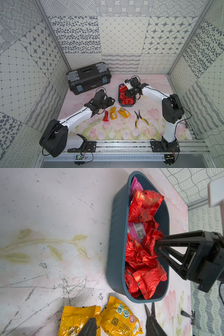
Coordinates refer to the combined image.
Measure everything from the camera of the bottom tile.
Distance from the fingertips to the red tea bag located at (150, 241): 158 millimetres.
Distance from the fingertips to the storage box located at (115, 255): 120 millimetres.
